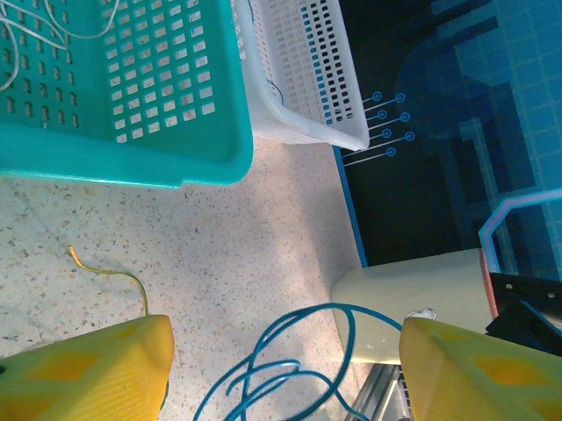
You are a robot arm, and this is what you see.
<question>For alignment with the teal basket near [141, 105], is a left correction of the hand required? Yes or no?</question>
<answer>yes</answer>
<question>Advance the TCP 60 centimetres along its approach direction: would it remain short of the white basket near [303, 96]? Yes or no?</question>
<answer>no</answer>
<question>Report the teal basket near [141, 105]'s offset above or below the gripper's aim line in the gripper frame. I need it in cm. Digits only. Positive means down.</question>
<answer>-3.2</answer>
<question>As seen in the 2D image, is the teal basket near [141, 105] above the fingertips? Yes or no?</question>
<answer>yes</answer>
